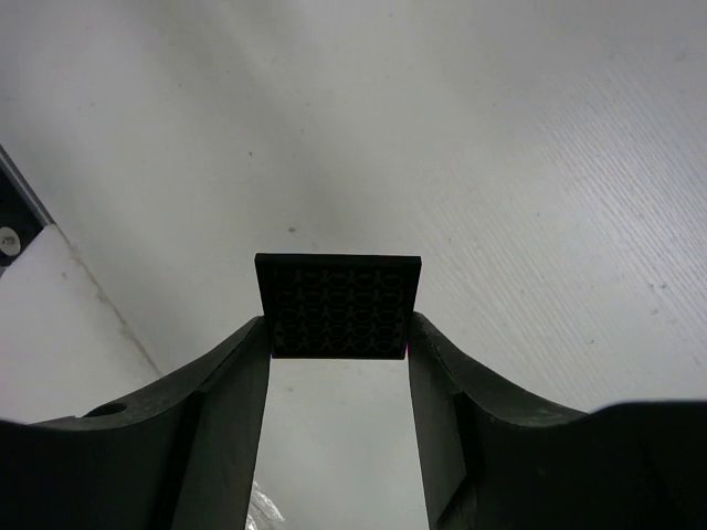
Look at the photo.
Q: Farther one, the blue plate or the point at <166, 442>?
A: Not in frame.
Q: Of the two, the point at <464, 292> and the point at <87, 336>, which is closest to the camera?
A: point at <464, 292>
Q: Based on this photo, what's the distance between the black square studded plate at <338, 304> and the point at <280, 315> in cm? No need to be exact.
A: 2
Q: Determine the distance from the point at <53, 379> to the point at <222, 202>. I need it in cm. No need to be exact.
A: 29
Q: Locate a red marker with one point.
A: Not in view.
